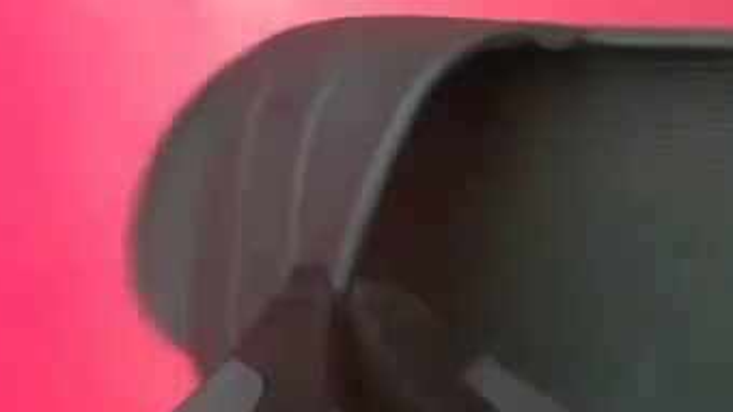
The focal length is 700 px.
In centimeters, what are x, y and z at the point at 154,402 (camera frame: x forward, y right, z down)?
(23.2, -7.2, 6.6)

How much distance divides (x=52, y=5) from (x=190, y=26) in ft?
0.170

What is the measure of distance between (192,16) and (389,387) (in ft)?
0.599

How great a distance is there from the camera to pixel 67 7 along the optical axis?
0.229 metres

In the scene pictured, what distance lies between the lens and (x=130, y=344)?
0.763 feet

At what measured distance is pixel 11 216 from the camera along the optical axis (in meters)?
0.234

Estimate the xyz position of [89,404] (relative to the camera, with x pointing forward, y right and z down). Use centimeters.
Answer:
(23.4, -9.5, 6.8)

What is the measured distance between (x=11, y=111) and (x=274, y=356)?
0.662 ft

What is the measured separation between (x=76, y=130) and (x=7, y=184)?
3.3cm

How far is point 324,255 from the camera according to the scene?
110 millimetres

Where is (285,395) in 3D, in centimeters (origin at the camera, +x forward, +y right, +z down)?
(6.6, -0.8, 1.8)

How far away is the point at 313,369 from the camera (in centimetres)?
7.2

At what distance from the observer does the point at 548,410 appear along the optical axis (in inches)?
2.68

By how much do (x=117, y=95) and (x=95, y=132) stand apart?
15 mm

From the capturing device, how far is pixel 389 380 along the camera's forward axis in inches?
2.96

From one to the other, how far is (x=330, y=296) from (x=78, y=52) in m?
0.177

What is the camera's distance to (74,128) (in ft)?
0.758

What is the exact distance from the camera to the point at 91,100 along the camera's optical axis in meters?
0.230
